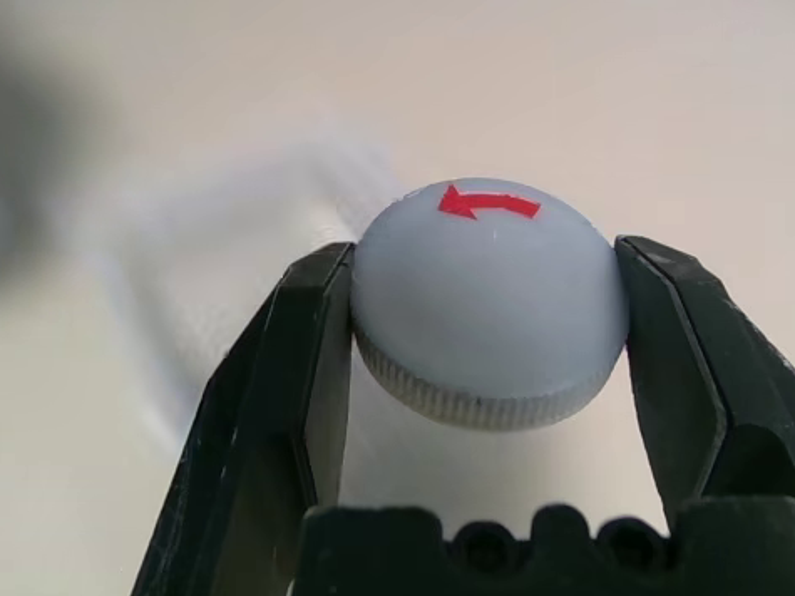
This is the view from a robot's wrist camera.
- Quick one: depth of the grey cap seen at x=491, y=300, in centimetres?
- 11.3 cm
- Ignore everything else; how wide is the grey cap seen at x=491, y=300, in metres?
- 0.049 m
